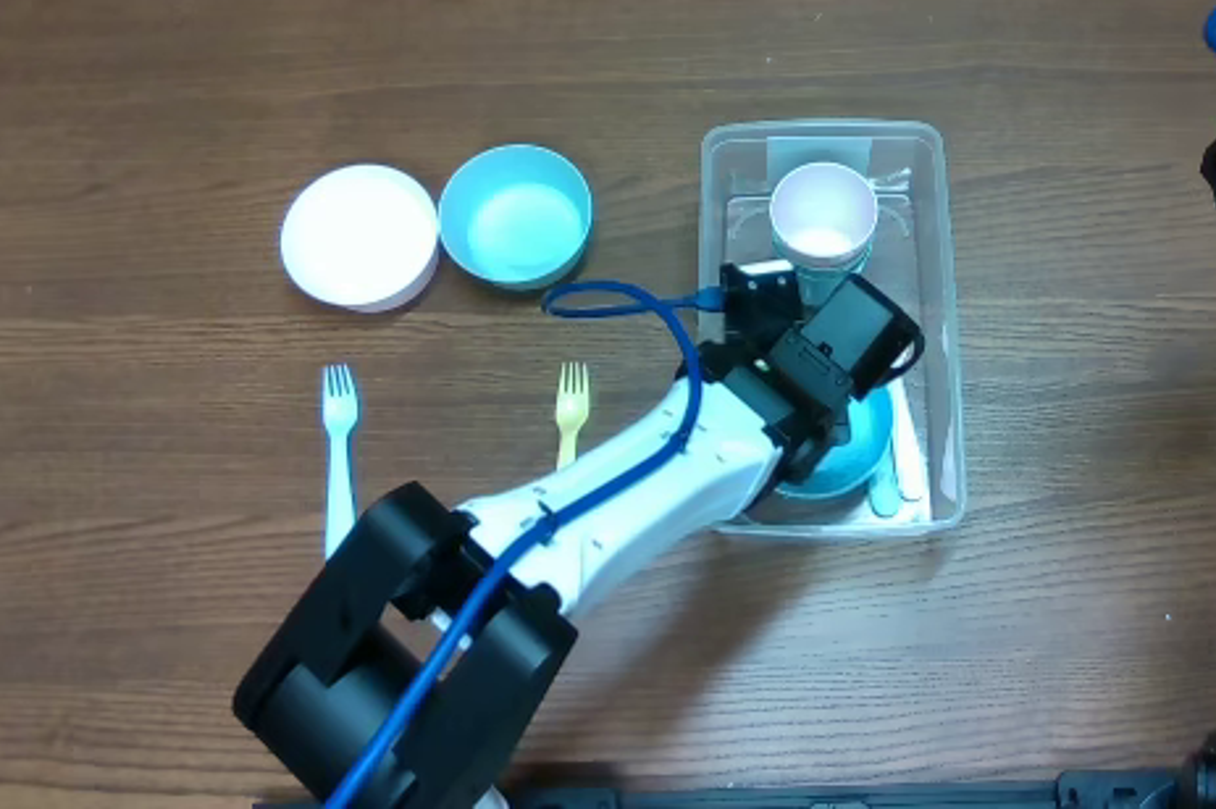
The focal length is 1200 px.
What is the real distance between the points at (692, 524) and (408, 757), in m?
0.174
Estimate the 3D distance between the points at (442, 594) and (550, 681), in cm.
6.1
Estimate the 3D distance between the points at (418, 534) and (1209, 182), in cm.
46.9
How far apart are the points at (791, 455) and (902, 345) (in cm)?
12.0
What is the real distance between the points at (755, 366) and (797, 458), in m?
0.053
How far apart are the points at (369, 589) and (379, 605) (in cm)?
0.7
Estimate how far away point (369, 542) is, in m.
0.446
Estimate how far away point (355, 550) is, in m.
0.447
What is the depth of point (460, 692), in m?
0.434
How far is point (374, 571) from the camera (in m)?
0.445
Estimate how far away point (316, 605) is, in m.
0.450
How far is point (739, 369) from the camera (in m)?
0.618
